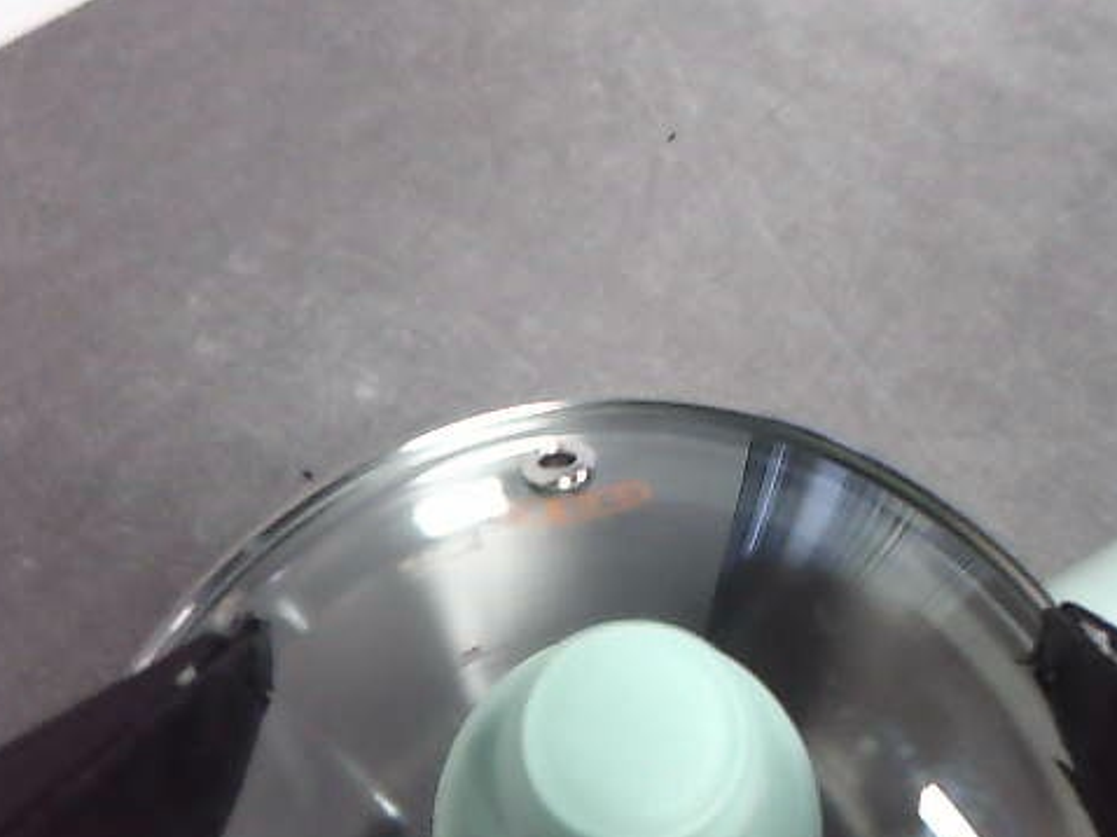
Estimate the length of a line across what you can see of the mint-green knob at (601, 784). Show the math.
Real size ≈ 4.8 cm
Endpoints: (440, 784), (814, 784)
Size in the image = 814 − 440 = 374 px
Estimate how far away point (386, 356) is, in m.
0.390
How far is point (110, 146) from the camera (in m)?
0.453
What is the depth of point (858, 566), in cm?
18.2
